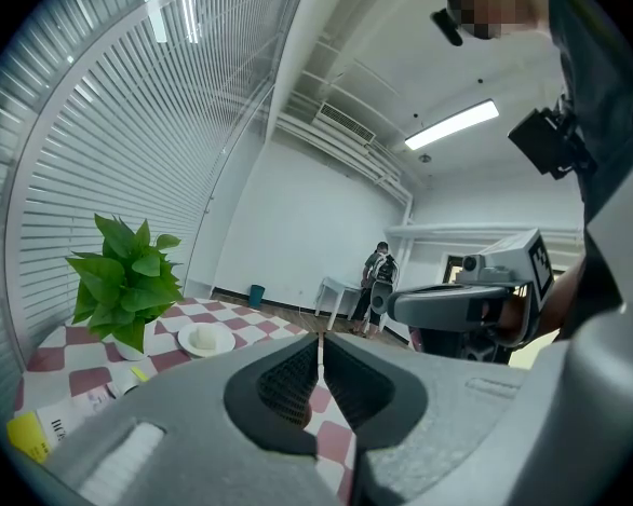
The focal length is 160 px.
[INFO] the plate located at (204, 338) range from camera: 34 cm
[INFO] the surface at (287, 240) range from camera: 260 cm
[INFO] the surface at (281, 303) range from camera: 269 cm
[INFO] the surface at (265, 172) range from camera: 234 cm
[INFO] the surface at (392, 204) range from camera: 333 cm
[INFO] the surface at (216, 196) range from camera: 116 cm
